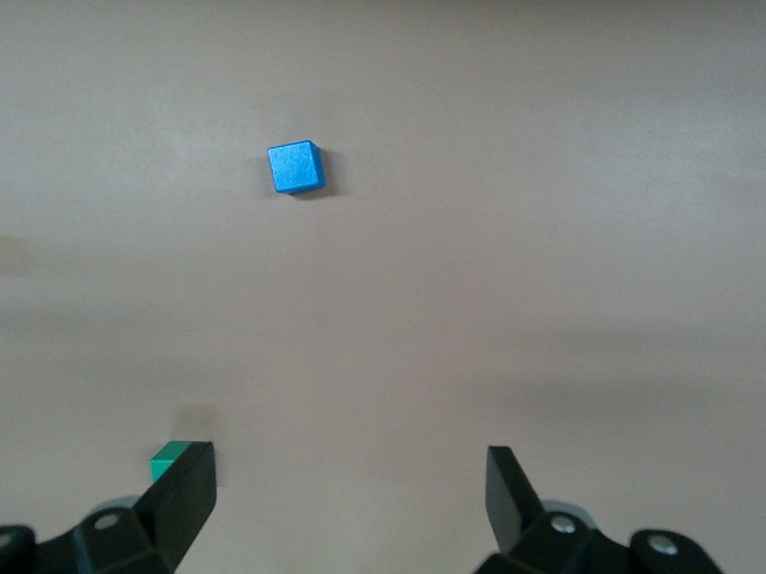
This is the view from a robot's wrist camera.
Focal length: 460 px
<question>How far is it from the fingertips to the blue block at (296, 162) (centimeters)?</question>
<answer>Something like 40.5 centimeters.</answer>
